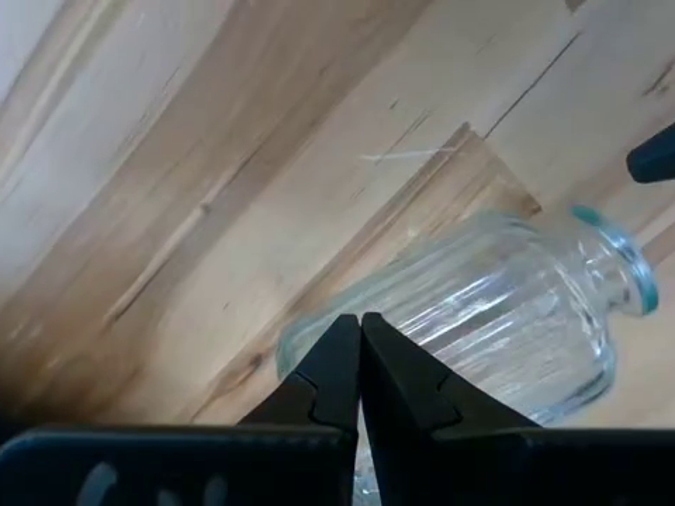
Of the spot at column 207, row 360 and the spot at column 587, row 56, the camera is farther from the spot at column 207, row 360.
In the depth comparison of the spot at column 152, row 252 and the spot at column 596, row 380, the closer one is the spot at column 152, row 252.
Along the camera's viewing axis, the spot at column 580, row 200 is 6.1 inches out.
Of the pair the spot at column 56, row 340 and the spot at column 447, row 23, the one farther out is the spot at column 56, row 340.
